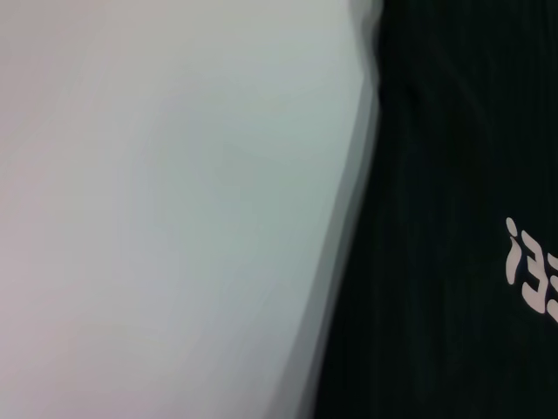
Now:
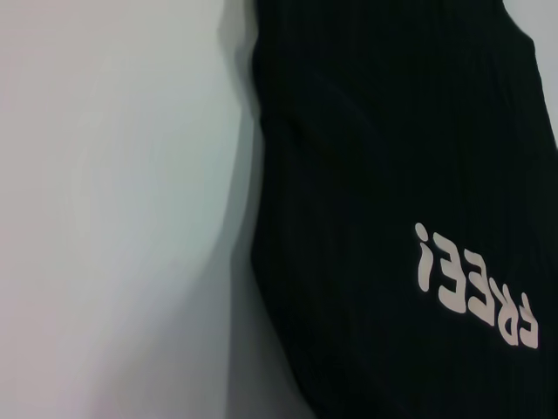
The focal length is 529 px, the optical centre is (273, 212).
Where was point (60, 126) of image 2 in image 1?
[218, 60]
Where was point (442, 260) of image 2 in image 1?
[528, 258]
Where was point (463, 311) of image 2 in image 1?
[542, 311]
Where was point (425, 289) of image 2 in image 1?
[511, 282]
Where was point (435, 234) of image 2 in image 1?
[523, 232]
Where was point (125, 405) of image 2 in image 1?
[253, 323]
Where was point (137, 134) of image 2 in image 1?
[277, 81]
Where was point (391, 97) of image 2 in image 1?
[494, 90]
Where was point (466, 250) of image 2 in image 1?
[549, 254]
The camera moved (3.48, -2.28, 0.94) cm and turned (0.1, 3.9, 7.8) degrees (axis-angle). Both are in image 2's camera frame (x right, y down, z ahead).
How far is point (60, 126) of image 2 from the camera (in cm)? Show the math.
Same point in image 1: (218, 60)
Lens distortion: small
Without the rotation = (218, 60) rotated by (-0.1, -3.9, -7.8) degrees = (161, 71)
Shift in x = 161 - 60 = 101 px
Pixels from centre = 161 - 273 = -112 px
Depth = (focal length · move right - pixels from centre · move ahead) / shift = (529 · 3.48 - (-112) · 0.94) / 101 = (1840.92 - (-105.28)) / 101 = 1946.2 / 101 = 19.3 cm
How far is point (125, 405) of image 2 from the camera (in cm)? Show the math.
Same point in image 1: (253, 323)
Lens distortion: small
Without the rotation = (253, 323) rotated by (-0.1, -3.9, -7.8) degrees = (232, 329)
Shift in x = 232 - 125 = 107 px
Pixels from centre = 232 - 273 = -41 px
Depth = (focal length · move right - pixels from centre · move ahead) / shift = (529 · 3.48 - (-41) · 0.94) / 107 = (1840.92 - (-38.54)) / 107 = 1879.46 / 107 = 17.6 cm
